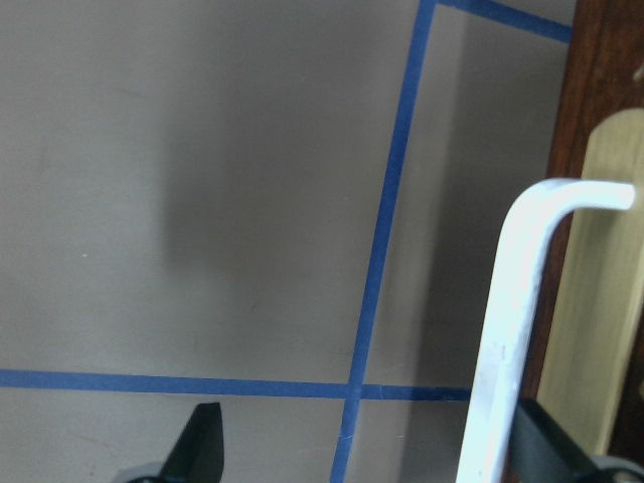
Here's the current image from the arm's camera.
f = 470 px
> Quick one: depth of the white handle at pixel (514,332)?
Around 12.7 cm.
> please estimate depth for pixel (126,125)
23.4 cm.
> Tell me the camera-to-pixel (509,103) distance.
28.8 cm, roughly.
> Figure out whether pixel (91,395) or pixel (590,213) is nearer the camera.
The nearer one is pixel (590,213).
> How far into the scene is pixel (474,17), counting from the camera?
The camera is 27.1 cm from pixel (474,17).
